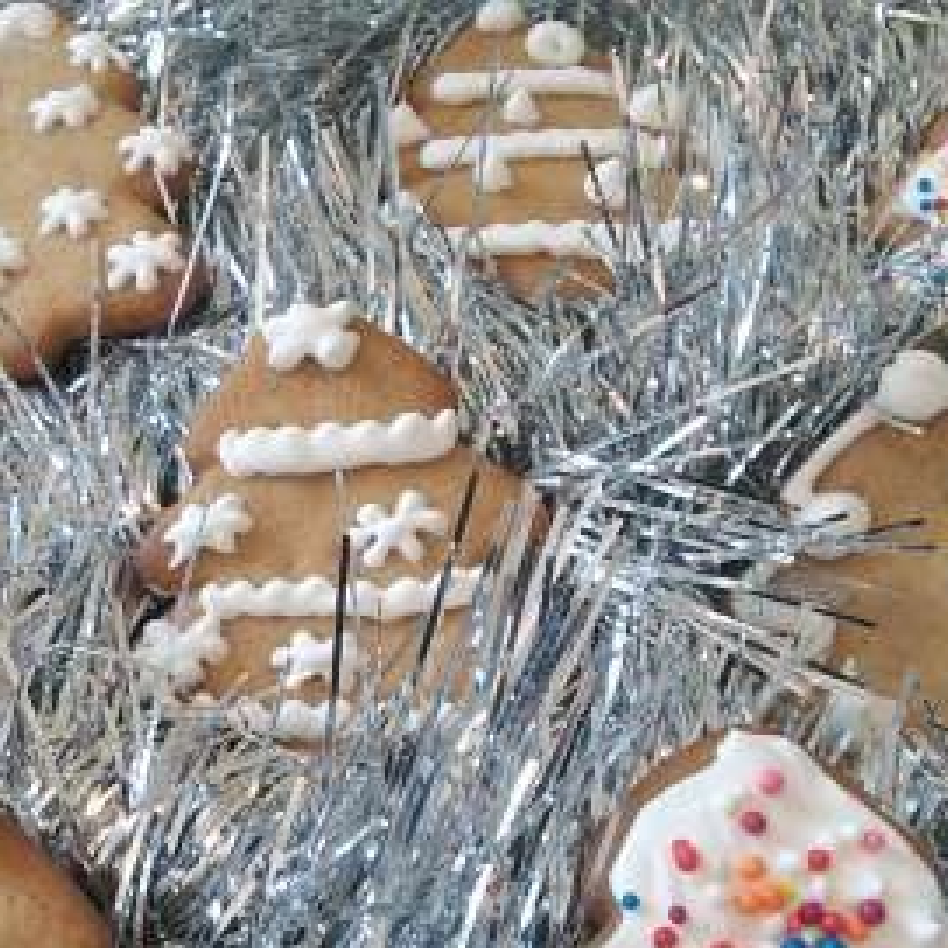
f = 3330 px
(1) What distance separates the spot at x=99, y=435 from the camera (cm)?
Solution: Approximately 59.8 centimeters
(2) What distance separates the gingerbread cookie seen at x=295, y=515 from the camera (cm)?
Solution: Approximately 57.2 centimeters
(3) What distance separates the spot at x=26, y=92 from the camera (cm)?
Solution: Approximately 66.0 centimeters
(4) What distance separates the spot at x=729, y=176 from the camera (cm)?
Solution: Approximately 62.3 centimeters
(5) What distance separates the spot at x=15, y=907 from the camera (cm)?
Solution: Approximately 49.3 centimeters
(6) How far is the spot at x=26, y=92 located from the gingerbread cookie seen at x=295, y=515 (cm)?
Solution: Approximately 13.4 centimeters
